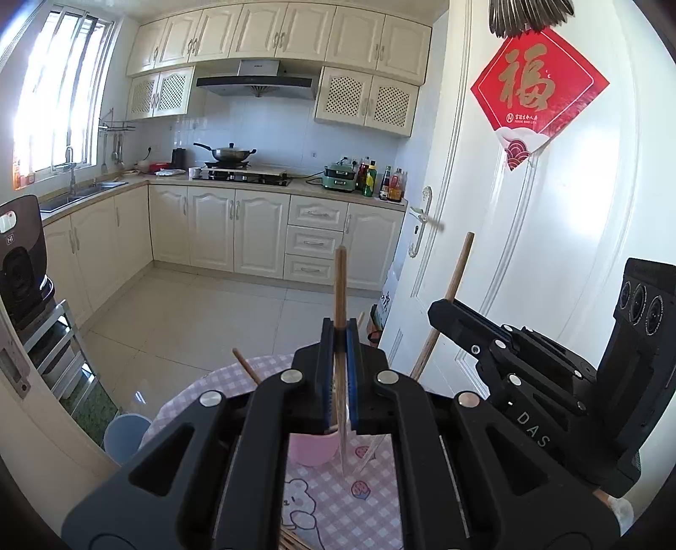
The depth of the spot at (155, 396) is 88.2 centimeters.
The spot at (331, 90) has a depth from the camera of 164.5 centimeters.
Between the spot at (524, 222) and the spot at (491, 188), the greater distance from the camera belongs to the spot at (491, 188).
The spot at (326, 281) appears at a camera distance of 200.9 centimeters.
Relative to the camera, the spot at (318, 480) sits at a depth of 26.1 centimeters.
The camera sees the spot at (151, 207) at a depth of 166.1 centimeters.
